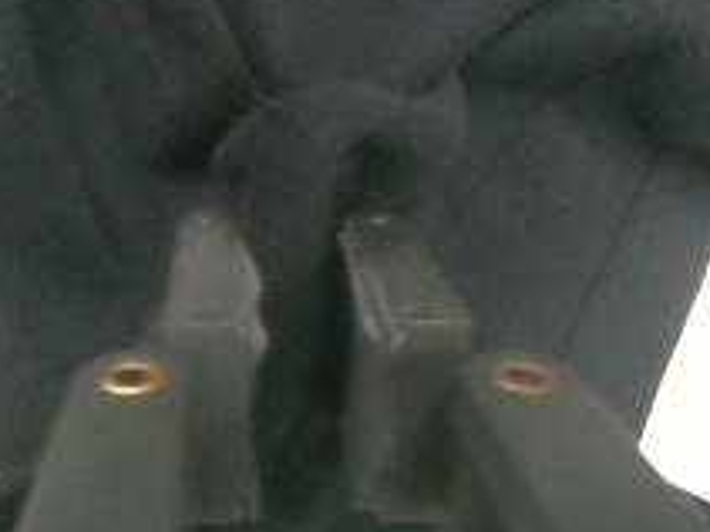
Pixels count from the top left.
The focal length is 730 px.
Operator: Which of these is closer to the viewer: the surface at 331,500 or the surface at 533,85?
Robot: The surface at 331,500
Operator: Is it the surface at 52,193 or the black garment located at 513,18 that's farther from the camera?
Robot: The black garment located at 513,18
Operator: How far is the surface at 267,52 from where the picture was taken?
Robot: Approx. 123 mm
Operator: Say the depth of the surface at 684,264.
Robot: Approx. 158 mm
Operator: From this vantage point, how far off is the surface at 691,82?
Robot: Approx. 149 mm
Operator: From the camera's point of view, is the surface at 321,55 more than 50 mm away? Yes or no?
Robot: Yes
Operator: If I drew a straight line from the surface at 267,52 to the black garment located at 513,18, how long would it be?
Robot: Approx. 52 mm
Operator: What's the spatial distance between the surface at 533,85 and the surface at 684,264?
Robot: Approx. 47 mm
